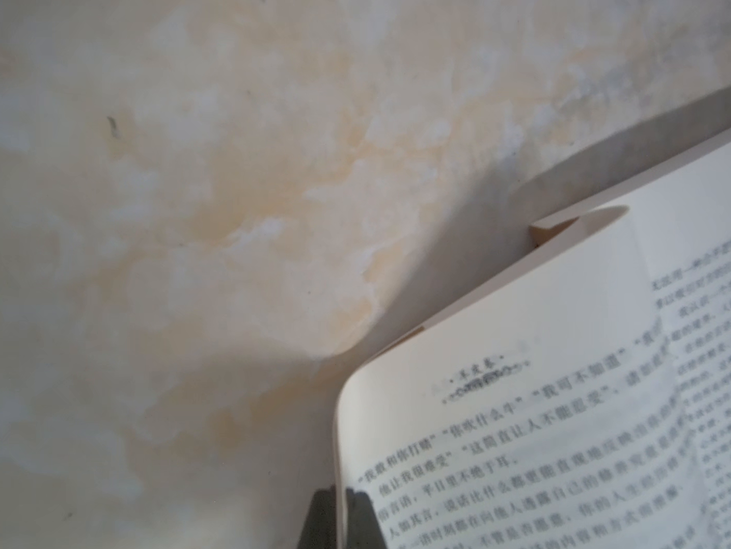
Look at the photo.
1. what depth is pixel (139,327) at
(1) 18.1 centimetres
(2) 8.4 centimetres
(2) 8.4 centimetres
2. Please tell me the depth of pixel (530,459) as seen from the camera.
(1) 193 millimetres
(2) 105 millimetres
(2) 105 millimetres
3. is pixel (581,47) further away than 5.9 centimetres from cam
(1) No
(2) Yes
(2) Yes
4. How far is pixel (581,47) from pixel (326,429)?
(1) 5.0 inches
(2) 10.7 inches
(1) 5.0 inches
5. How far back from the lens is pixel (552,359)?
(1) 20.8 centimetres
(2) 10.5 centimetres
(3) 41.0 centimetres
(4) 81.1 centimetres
(2) 10.5 centimetres
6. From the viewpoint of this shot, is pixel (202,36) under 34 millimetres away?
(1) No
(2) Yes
(1) No
